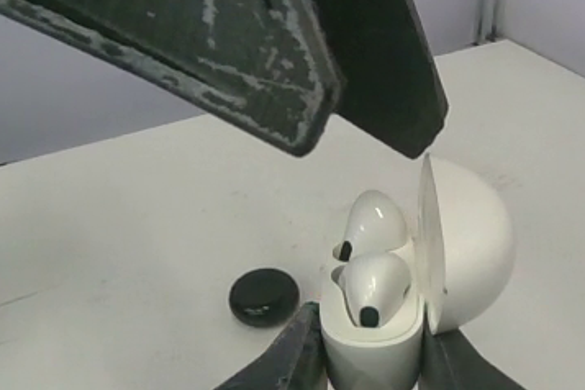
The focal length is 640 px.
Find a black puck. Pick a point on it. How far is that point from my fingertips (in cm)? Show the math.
Where the fingertips would meet: at (374, 319), depth ≈ 14.9 cm
Black puck: at (264, 297), depth ≈ 43.7 cm
Forward = object depth - fingertip depth = 43.7 - 14.9 = 28.8 cm
Right of the fingertips ≈ -7.8 cm
Down from the fingertips ≈ 1.9 cm
Straight-line distance = √(forward² + right² + down²) = √(28.8² + (-7.8)² + 1.9²) = 29.9 cm
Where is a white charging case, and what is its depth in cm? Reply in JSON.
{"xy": [456, 254], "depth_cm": 11.3}
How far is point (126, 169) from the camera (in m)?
0.597
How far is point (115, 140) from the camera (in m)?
0.640
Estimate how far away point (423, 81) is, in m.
0.154
